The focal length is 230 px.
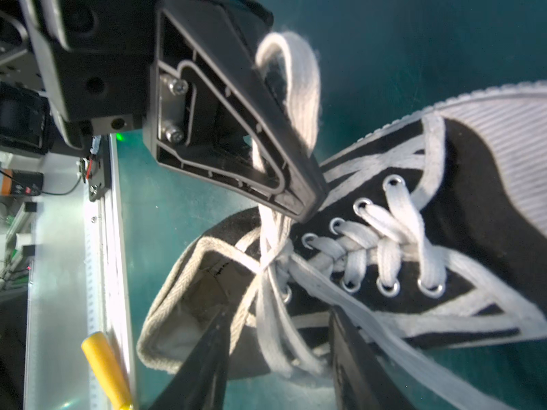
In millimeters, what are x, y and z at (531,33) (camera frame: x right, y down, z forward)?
(124, -76, 103)

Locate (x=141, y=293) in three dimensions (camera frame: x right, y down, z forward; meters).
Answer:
(-0.168, 0.104, 0.303)

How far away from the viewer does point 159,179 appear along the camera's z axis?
0.959 ft

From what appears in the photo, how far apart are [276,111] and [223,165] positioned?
3.3cm

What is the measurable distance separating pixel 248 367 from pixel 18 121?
424mm

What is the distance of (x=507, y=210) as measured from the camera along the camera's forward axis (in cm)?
8.2

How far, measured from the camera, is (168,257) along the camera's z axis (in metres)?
0.27

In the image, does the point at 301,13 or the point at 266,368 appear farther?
the point at 301,13

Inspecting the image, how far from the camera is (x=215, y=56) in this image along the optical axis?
2.76 inches

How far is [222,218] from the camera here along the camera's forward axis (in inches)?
8.74

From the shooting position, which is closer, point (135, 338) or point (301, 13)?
point (301, 13)

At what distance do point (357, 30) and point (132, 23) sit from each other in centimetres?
14.4

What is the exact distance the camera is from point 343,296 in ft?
0.31

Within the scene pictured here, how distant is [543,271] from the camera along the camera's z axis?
0.250 ft

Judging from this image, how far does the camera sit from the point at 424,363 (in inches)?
3.62

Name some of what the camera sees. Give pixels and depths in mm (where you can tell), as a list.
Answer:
- small black canvas low-top sneaker (499, 227): 83 mm
- cream laces (299, 71)

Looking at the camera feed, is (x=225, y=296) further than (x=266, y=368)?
Yes
